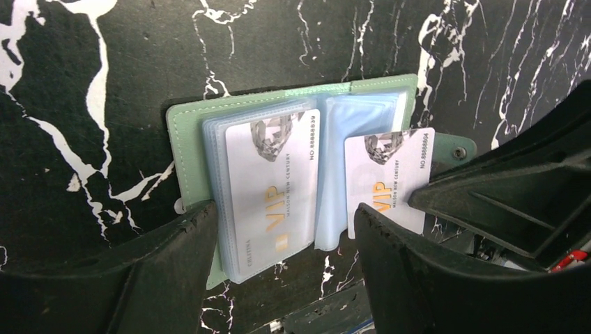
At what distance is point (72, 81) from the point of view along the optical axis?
108 millimetres

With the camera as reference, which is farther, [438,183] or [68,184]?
[438,183]

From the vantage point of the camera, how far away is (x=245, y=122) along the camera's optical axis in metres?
0.136

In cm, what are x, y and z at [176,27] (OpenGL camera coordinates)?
(-4.5, 5.7, -11.9)

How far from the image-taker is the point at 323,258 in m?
0.228

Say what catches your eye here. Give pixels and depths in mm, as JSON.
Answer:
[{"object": "loose credit card", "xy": [386, 177], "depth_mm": 194}]

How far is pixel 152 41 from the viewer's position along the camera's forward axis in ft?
0.384

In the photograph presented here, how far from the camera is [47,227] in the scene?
122 millimetres

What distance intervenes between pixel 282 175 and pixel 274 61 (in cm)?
5.7

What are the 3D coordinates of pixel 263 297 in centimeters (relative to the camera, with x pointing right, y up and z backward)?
(-1.9, -8.9, -20.9)

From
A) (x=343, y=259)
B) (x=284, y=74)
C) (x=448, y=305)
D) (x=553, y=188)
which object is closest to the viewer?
(x=448, y=305)

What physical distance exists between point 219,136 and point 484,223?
6.92 inches

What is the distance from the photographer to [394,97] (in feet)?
0.617

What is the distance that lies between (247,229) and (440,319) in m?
0.109

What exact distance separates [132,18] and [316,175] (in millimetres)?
113

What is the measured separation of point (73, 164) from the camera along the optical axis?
0.118 meters

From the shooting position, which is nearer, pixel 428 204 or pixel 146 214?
pixel 146 214

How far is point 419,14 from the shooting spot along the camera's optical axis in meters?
0.186
